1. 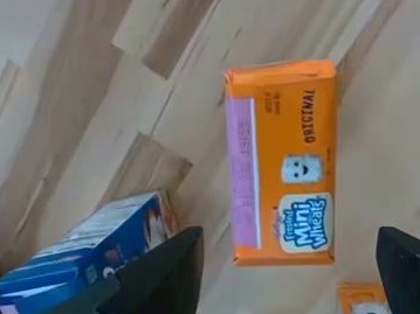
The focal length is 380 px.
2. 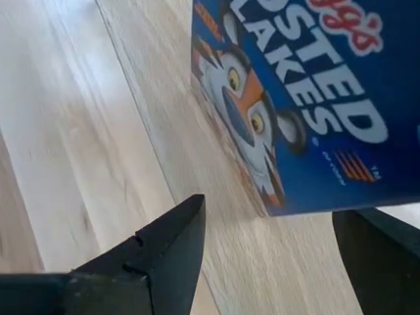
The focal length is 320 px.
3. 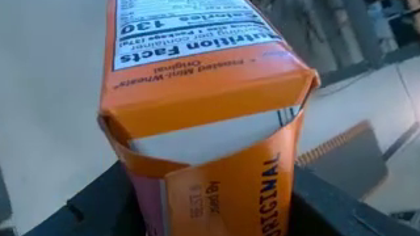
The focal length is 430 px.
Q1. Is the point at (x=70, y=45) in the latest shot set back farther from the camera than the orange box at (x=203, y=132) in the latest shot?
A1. Yep.

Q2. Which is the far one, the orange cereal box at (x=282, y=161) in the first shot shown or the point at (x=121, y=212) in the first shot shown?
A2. The point at (x=121, y=212) in the first shot shown.

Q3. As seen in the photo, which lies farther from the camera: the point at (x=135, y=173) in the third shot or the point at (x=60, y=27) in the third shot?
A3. The point at (x=60, y=27) in the third shot.

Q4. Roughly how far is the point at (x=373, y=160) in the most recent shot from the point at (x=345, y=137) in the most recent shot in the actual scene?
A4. About 42.9cm.

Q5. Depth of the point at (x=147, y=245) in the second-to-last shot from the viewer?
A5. About 7.1cm.

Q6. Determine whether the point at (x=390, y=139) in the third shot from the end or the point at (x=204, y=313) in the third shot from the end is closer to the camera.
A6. The point at (x=390, y=139) in the third shot from the end.

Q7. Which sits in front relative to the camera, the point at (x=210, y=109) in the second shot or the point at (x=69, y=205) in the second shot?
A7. The point at (x=210, y=109) in the second shot.

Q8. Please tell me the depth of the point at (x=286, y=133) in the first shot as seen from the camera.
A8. About 12.6cm.

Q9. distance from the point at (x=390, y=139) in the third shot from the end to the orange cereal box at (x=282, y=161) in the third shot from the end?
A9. About 14.7cm.

